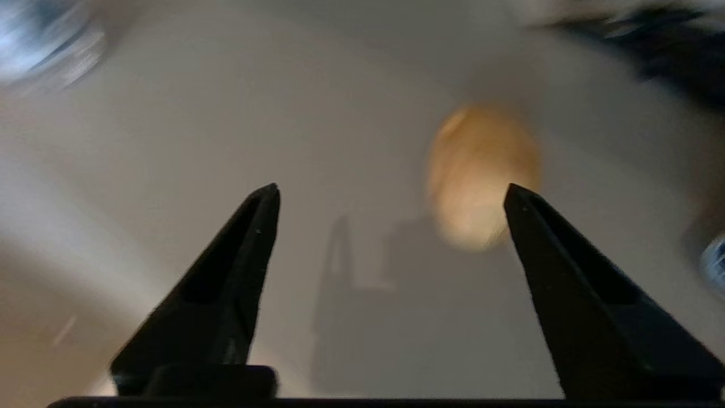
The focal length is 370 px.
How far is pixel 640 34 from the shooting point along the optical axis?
292mm

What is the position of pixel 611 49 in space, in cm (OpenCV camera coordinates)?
(20.9, -13.2, 30.4)

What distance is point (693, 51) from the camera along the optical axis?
10.58 inches

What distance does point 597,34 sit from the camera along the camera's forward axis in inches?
11.92

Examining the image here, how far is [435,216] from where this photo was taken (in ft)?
0.697

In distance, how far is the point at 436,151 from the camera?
0.747 feet

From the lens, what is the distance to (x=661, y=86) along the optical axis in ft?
0.921

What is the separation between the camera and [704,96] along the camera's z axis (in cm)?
26.4

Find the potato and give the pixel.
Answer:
(482, 176)

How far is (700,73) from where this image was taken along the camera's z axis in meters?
0.263
